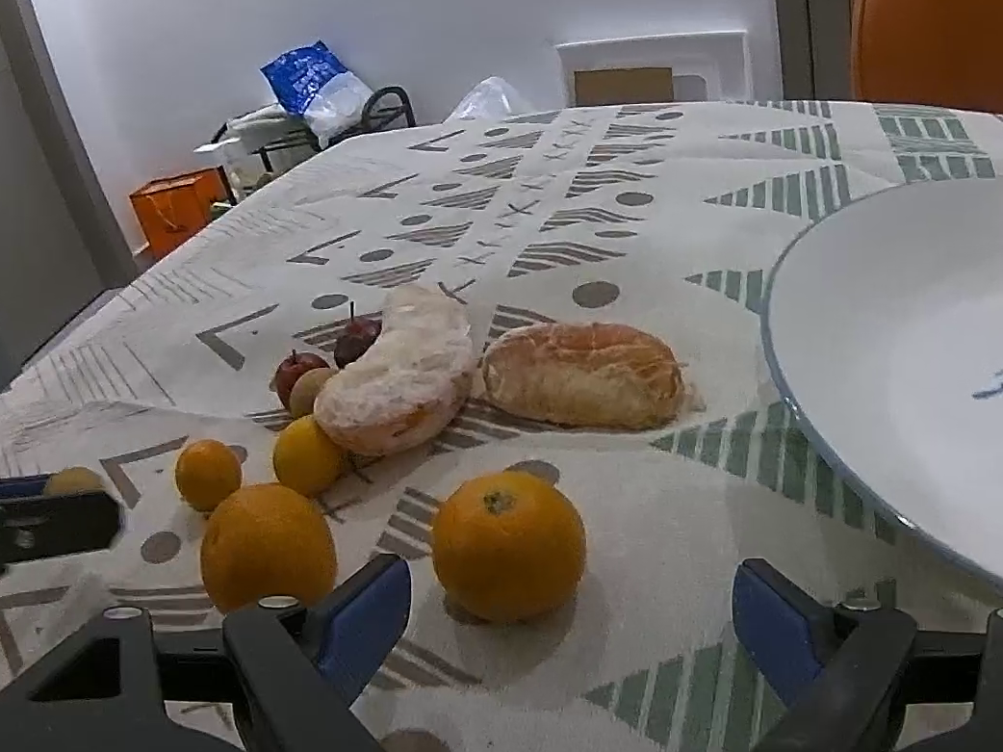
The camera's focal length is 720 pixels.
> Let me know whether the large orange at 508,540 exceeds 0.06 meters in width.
no
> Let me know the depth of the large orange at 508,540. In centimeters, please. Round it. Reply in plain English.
The range from the camera to the large orange at 508,540 is 16 centimeters.
